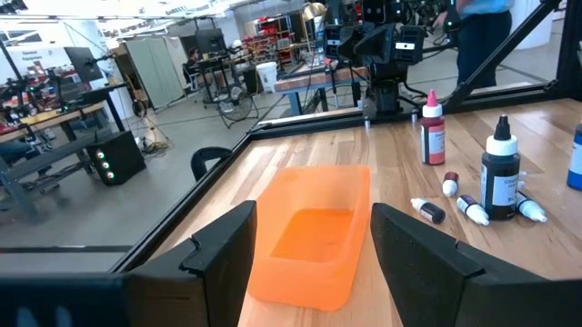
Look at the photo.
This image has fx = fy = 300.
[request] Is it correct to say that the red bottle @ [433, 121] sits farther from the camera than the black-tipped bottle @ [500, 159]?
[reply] yes
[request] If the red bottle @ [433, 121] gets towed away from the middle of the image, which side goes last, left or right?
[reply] left
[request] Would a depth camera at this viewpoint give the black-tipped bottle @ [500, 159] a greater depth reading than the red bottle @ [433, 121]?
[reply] no
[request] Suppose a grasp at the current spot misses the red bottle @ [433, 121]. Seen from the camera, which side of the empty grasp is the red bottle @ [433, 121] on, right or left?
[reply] right
